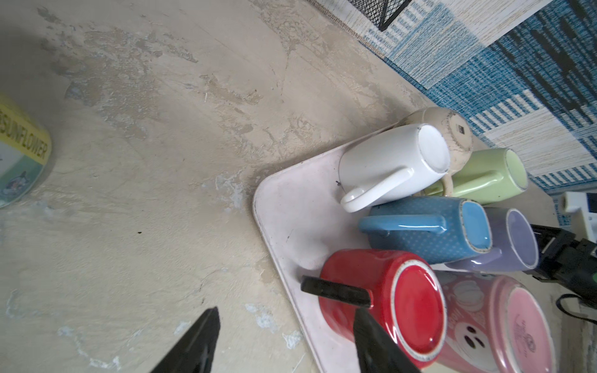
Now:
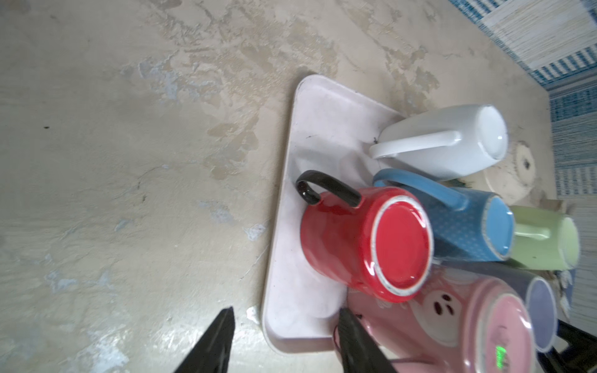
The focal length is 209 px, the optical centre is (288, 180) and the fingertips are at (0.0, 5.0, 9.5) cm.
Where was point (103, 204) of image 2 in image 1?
[169, 306]
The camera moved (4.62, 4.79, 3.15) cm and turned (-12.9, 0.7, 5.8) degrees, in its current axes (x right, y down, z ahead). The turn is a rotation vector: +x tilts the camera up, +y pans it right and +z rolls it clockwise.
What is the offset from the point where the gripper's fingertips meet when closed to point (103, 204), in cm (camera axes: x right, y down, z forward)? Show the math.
In image 1: (169, 306)
Lens distortion: small
Without the rotation = (169, 306) rotated by (12.9, -0.7, -5.8) degrees = (188, 259)
Disparity in x = 188 - 103 = 85 px
Pixels from centre = 188 - 288 = -100 px
Depth = (focal length * move right - pixels from centre * move ahead) / disparity = (209 * 4.62 - (-100) * 3.15) / 85 = (965.58 - (-315)) / 85 = 1280.58 / 85 = 15.1 cm
Right of the camera = (x - centre x) * depth / focal length = (103 - 288) * 15.1 / 209 = -13.4 cm
Down from the camera = (y - centre y) * depth / focal length = (204 - 180) * 15.1 / 209 = 1.7 cm
Offset = (right, down, depth) - fingertips = (-13.4, 1.7, 15.1) - (0.0, 5.0, 9.5) = (-13.4, -3.3, 5.6) cm
If I closed now, would that point be between the fingertips? no
